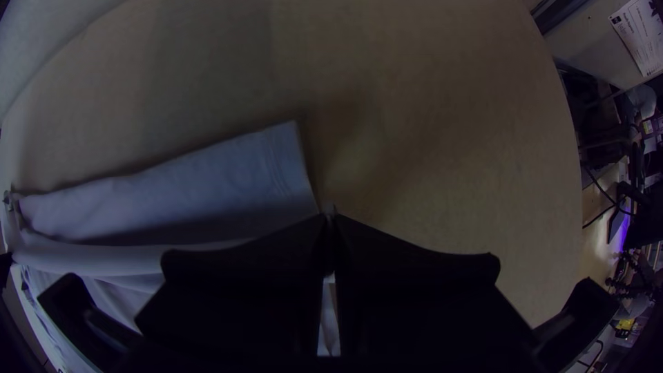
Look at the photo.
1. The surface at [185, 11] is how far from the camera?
15.0 cm.
